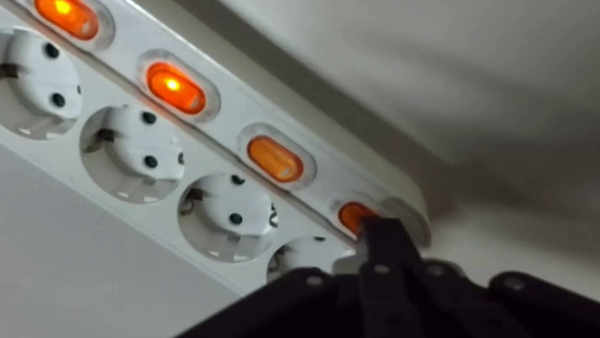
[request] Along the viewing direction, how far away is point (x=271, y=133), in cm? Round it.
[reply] I'd say 17 cm.
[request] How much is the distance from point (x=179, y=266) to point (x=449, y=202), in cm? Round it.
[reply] Looks like 14 cm.
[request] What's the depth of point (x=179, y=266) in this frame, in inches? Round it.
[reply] It's about 10 in away.
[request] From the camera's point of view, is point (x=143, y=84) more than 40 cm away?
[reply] nope
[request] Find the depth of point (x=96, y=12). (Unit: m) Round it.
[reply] Around 0.16 m.
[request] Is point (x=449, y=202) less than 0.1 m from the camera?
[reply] nope
